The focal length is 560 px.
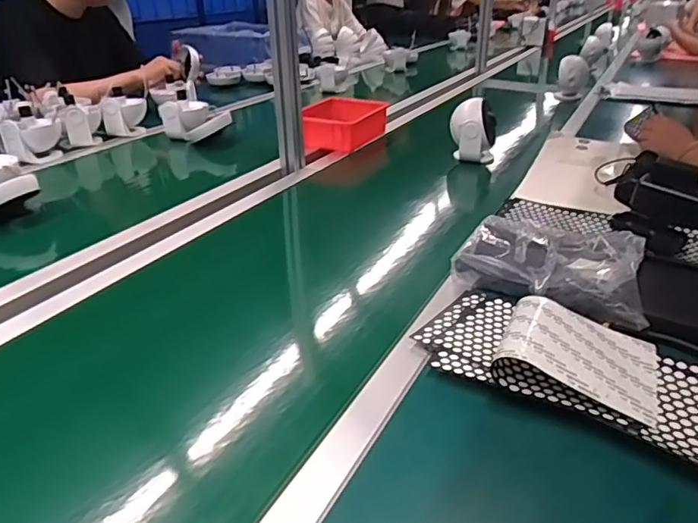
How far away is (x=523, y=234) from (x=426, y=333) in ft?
0.710

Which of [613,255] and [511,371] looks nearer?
[511,371]

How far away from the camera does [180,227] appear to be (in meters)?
0.959

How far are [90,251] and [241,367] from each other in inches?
22.48

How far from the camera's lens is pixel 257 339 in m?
1.345

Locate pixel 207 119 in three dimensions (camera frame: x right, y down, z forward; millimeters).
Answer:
(-342, -345, 1372)

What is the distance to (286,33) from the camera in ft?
3.521

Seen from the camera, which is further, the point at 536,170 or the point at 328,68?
the point at 328,68

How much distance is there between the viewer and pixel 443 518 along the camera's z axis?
17.31 inches

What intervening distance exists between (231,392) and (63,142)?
684 millimetres

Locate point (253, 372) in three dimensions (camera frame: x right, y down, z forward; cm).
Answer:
(-22.9, 26.9, 136.3)

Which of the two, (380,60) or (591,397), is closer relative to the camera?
(591,397)

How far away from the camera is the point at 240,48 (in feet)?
7.854

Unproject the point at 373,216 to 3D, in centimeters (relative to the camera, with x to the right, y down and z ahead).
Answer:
(10.9, -19.7, 243.0)

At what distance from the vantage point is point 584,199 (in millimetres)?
1073

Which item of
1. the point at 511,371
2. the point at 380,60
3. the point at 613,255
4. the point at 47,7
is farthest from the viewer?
the point at 380,60

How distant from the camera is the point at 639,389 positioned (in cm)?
53.5

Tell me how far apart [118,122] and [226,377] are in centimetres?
67.3

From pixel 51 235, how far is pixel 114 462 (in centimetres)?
48.7

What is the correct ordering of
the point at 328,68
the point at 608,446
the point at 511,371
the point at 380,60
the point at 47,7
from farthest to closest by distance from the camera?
the point at 380,60 > the point at 328,68 > the point at 47,7 > the point at 511,371 > the point at 608,446

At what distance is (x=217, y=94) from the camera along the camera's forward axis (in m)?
2.105

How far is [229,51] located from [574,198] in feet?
5.898

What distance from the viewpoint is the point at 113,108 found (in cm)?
137.4
